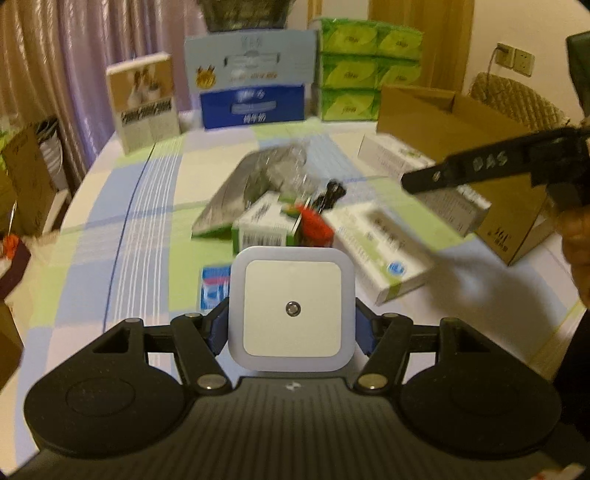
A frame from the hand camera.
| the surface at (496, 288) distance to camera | 0.25m |
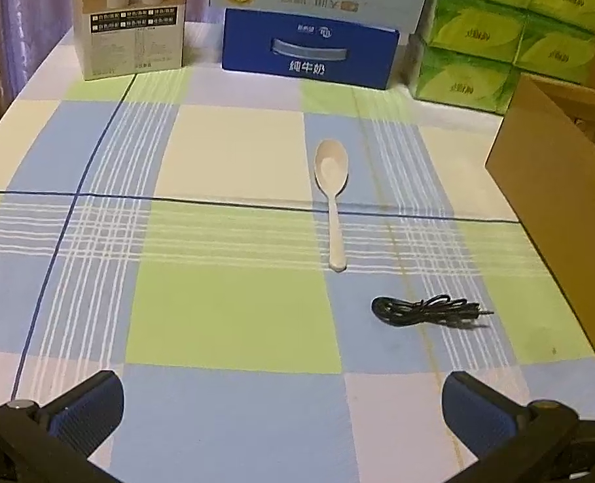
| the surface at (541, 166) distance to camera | 0.44m |
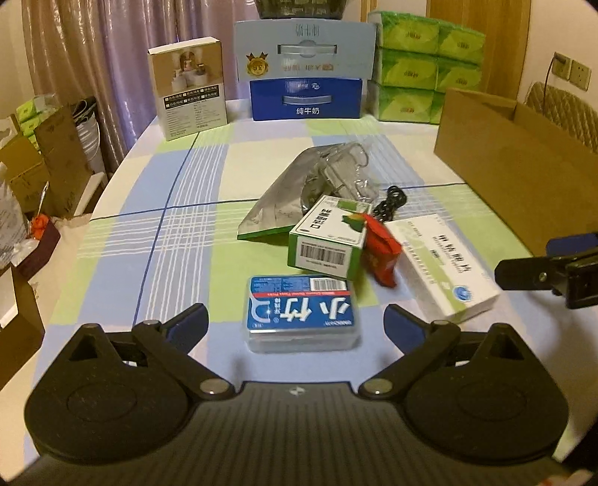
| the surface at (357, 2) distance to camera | 0.84m |
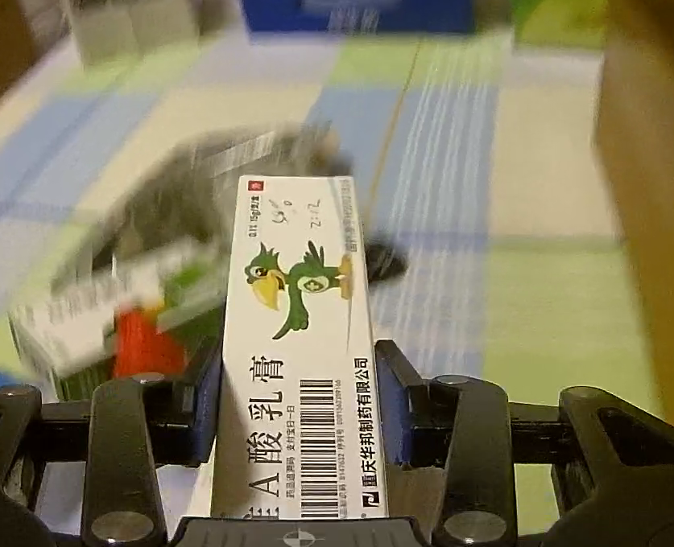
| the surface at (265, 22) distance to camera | 0.55m |
